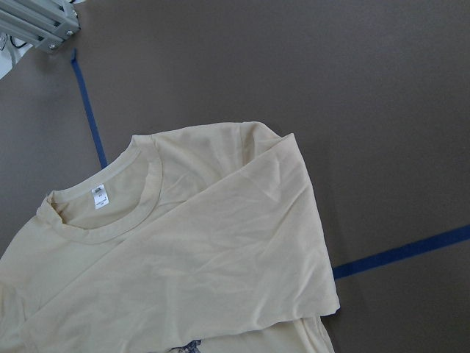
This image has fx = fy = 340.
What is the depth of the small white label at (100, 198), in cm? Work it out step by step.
Physical span: about 2.4 cm
Endpoints: (97, 187), (102, 206)
Span in the image = sqrt((102 - 97)^2 + (206 - 187)^2) = 20 px
Distance = focal length * physical span / span in the image = 340 * 2.4 / 20 = 40.8 cm
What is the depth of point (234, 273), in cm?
31.3
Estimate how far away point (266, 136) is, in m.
0.315
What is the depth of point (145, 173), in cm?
38.1
